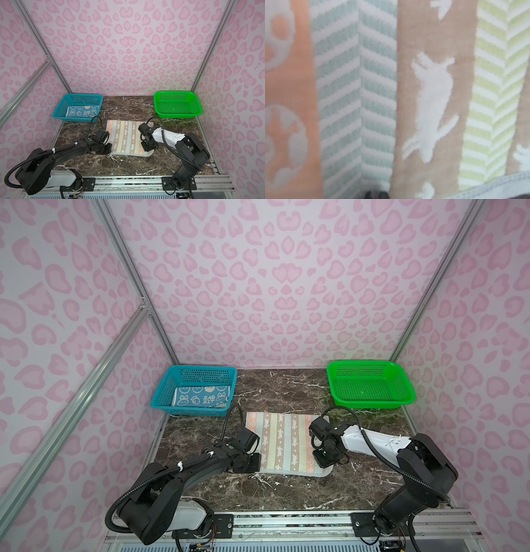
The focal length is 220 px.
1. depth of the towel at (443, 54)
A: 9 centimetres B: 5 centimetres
A
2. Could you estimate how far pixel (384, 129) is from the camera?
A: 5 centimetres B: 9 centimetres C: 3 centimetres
B
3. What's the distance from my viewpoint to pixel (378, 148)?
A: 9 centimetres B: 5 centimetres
A
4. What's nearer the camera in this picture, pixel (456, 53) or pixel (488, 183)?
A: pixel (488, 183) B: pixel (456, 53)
B
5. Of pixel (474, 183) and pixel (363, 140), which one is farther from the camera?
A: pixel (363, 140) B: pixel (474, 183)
B
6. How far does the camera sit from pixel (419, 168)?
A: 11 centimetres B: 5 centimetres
A
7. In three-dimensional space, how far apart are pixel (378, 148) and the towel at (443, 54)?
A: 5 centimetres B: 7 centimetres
A
